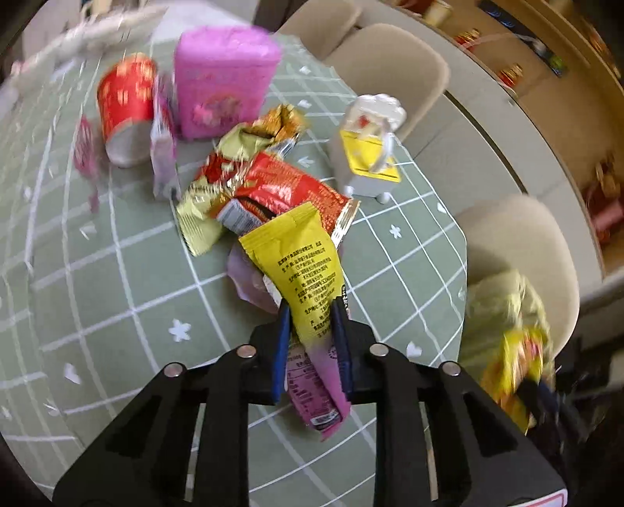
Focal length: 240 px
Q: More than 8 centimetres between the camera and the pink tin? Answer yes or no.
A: Yes.
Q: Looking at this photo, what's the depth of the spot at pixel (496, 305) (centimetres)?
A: As far as I can tell, the spot at pixel (496, 305) is 19.8 centimetres from the camera.
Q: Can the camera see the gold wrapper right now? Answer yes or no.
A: Yes.
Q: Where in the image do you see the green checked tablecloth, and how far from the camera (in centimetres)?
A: (117, 296), 11.7 centimetres
